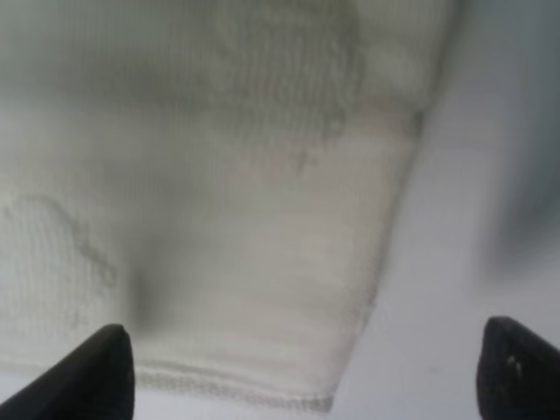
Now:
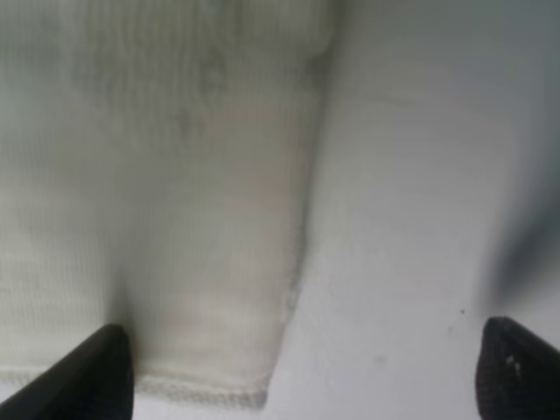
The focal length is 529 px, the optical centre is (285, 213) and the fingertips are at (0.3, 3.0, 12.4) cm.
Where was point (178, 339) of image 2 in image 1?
[253, 350]
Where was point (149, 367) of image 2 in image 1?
[230, 373]
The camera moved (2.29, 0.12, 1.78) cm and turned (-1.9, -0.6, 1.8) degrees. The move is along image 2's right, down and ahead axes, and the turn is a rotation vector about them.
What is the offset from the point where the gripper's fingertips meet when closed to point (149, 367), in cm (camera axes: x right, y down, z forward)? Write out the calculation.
In image 1: (230, 373)
Lens distortion: small
Without the rotation = (230, 373) rotated by (1.9, 0.6, -1.8) degrees = (241, 355)
Disparity in x = 241 - 149 = 92 px
Pixels from centre = 241 - 285 = -44 px
Depth = (focal length * move right - pixels from centre * move ahead) / disparity = (529 * 2.29 - (-44) * 1.78) / 92 = (1211.41 - (-78.32)) / 92 = 1289.73 / 92 = 14.0 cm
Right of the camera = (x - centre x) * depth / focal length = (149 - 285) * 14.0 / 529 = -3.6 cm
Down from the camera = (y - centre y) * depth / focal length = (367 - 213) * 14.0 / 529 = 4.1 cm
From the fingertips = (right, down, depth) - fingertips = (-3.6, 4.1, 14.0) - (0.3, 3.0, 12.4) = (-3.9, 1.1, 1.6) cm
If I closed now, would that point be between the fingertips? maybe
